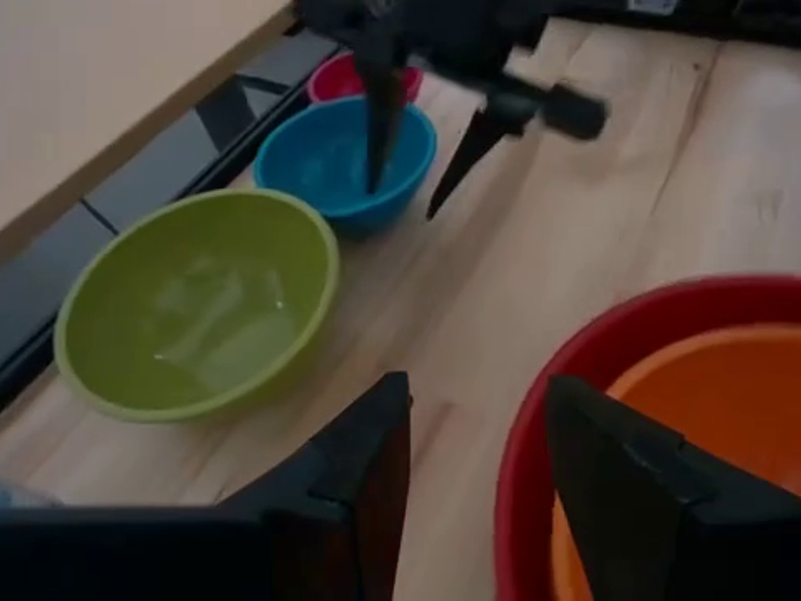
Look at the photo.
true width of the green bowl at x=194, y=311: 17.9cm
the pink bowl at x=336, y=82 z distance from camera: 58.4cm
